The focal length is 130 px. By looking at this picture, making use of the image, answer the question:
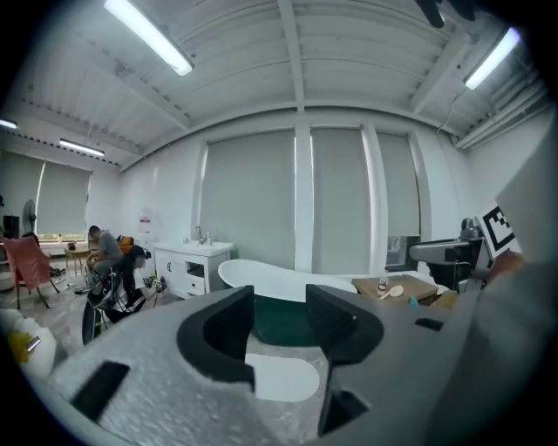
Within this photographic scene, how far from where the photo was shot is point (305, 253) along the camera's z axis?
1.518m

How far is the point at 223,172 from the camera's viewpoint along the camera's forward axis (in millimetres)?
1936

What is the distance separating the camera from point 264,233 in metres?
1.761

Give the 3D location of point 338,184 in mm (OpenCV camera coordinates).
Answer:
(795, -509, 1619)

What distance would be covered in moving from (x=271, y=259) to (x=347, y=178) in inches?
58.77

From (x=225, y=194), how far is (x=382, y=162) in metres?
2.233

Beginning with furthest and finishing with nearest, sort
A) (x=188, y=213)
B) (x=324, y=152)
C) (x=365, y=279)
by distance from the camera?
(x=188, y=213)
(x=324, y=152)
(x=365, y=279)

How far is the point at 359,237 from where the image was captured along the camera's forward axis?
5.076ft

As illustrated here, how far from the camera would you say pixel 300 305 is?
840 millimetres

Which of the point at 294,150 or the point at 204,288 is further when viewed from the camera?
the point at 294,150

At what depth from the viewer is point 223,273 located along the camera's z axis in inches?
42.40

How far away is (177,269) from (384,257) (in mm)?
2489

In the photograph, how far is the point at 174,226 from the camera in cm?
191.8

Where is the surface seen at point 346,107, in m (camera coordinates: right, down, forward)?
(0.980, -1.665, 1.410)

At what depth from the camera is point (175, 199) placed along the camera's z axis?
194.6 centimetres

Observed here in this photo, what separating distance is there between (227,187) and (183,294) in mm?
1599

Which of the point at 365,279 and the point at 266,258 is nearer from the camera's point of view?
the point at 365,279

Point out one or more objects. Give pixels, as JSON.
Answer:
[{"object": "distant mat", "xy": [284, 380]}]
